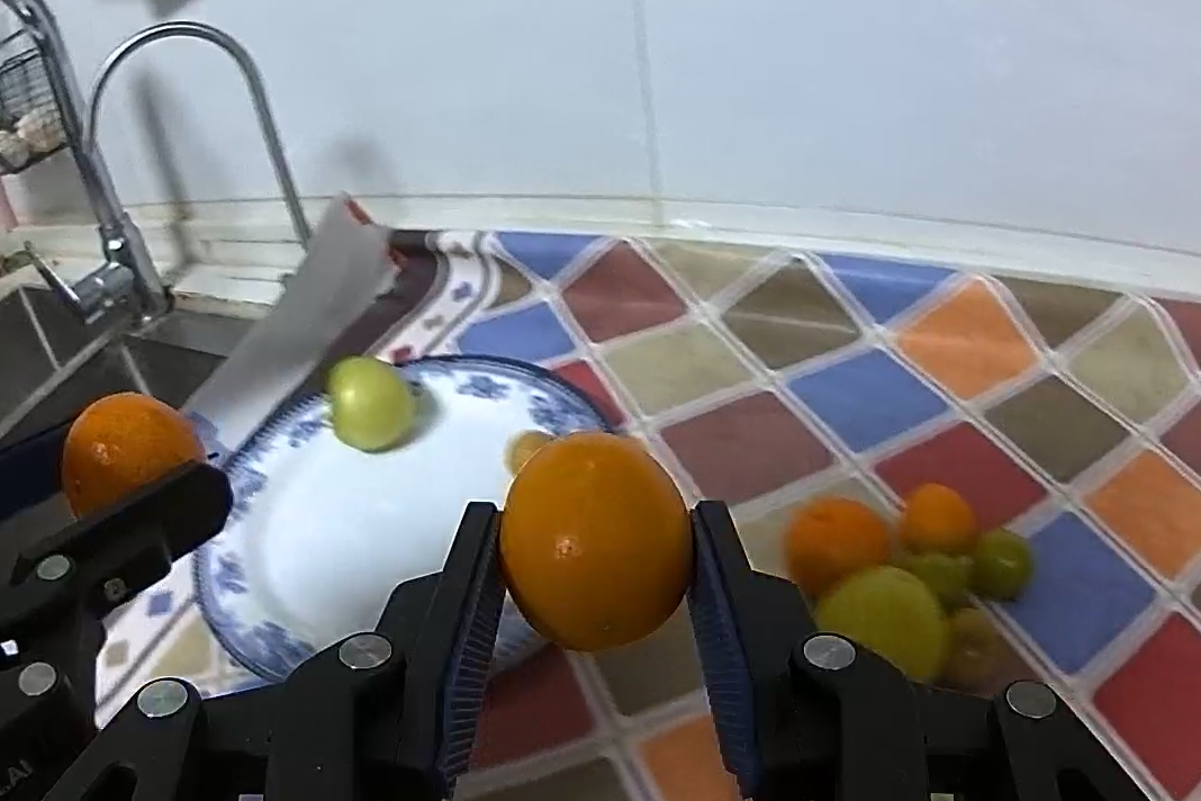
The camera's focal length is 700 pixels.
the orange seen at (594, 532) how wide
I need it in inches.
Close to 1.2 inches.
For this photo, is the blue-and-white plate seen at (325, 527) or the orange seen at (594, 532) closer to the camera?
That would be the orange.
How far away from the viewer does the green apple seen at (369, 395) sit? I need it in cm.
Approximately 34.2 centimetres.
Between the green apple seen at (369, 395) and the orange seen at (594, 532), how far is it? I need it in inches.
Straight line: 10.6 inches.
